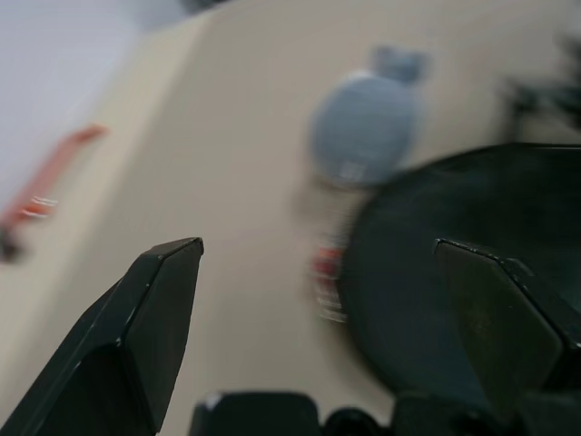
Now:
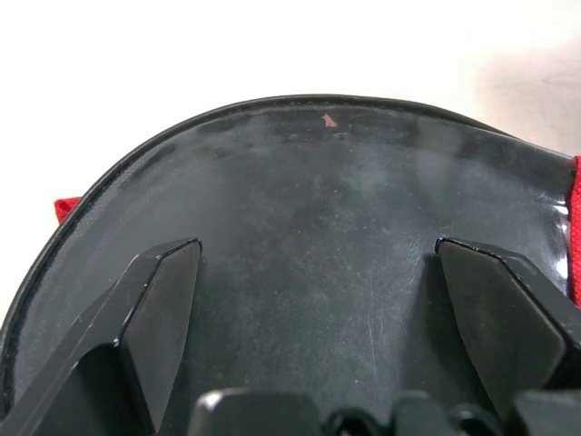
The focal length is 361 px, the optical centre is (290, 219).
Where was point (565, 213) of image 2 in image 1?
out of view
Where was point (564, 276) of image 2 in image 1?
out of view
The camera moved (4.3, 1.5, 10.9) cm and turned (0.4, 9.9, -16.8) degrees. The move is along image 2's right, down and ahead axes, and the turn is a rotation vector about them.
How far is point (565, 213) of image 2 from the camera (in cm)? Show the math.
In image 1: out of view, so can't triangulate
Depth by eye ≈ 11.3 cm
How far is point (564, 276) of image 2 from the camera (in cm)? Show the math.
In image 1: out of view, so can't triangulate
Depth by eye ≈ 10.5 cm
